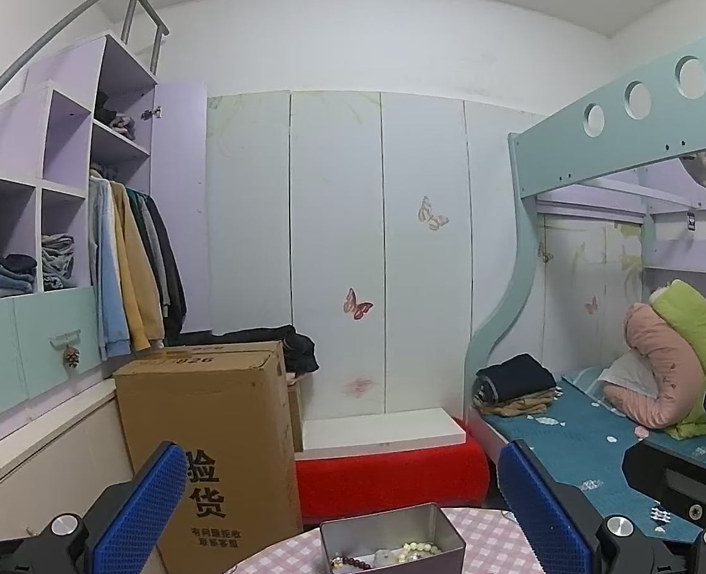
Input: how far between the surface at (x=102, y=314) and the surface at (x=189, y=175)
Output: The 3D distance between the surface at (x=102, y=314) and the surface at (x=189, y=175) comes to 0.76 meters.
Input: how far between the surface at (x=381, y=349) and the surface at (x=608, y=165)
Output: The 3D distance between the surface at (x=381, y=349) and the surface at (x=608, y=165) comes to 1.20 meters.
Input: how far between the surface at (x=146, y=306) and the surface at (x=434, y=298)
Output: The 3D distance between the surface at (x=146, y=306) and the surface at (x=434, y=298) comes to 1.18 meters.
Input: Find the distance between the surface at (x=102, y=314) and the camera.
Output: The z-distance from the camera to the surface at (x=102, y=314) is 0.99 meters.
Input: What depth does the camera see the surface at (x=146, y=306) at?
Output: The range from the camera to the surface at (x=146, y=306) is 1.13 meters.
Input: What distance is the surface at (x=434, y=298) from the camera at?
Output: The surface at (x=434, y=298) has a depth from the camera of 1.71 meters.
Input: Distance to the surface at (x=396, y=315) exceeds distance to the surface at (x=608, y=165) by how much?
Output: The depth of the surface at (x=396, y=315) exceeds that of the surface at (x=608, y=165) by 0.67 meters.
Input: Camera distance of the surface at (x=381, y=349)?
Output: In this image, the depth of the surface at (x=381, y=349) is roughly 1.70 meters.
